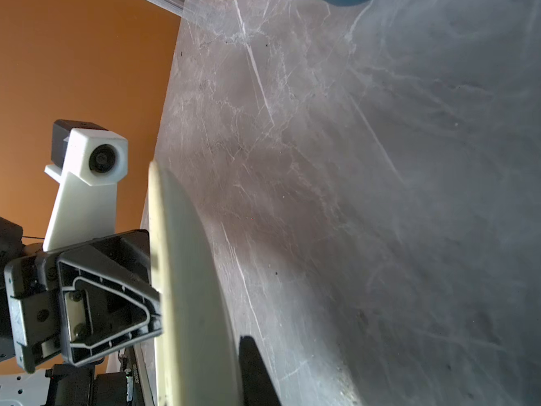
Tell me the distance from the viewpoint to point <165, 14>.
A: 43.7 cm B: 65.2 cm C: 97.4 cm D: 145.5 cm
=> B: 65.2 cm
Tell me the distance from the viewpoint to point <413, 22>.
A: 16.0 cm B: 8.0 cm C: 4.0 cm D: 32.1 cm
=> A: 16.0 cm
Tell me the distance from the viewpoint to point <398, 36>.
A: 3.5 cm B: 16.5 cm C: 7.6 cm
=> B: 16.5 cm
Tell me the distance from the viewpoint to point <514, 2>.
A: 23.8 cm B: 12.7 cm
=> B: 12.7 cm
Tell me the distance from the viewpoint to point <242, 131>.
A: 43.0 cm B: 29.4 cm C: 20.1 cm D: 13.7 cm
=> B: 29.4 cm
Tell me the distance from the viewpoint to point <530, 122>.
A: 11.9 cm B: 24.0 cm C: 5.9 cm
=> A: 11.9 cm
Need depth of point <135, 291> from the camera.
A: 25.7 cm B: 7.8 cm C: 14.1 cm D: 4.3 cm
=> C: 14.1 cm
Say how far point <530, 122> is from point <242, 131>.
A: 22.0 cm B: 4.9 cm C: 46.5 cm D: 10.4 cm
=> A: 22.0 cm
